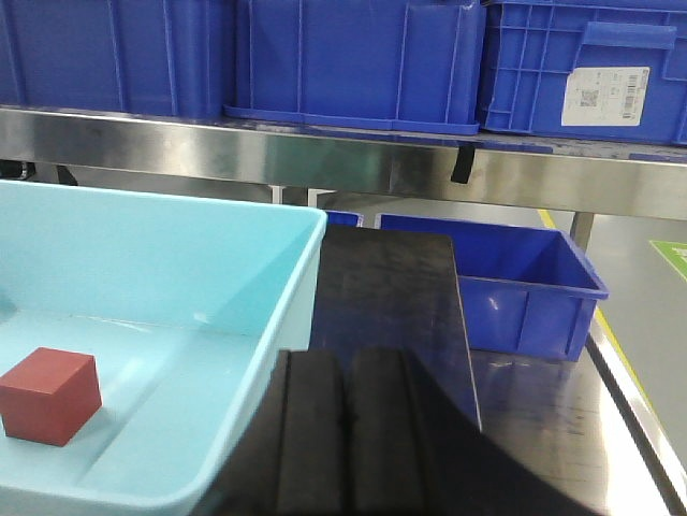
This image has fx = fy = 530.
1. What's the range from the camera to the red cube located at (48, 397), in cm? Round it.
26
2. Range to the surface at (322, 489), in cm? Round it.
7
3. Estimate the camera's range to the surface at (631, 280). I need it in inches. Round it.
81
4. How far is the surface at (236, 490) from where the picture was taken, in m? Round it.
0.07
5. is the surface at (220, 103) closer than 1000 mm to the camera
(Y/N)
Y.
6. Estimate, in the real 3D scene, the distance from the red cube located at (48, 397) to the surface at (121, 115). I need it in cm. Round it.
41
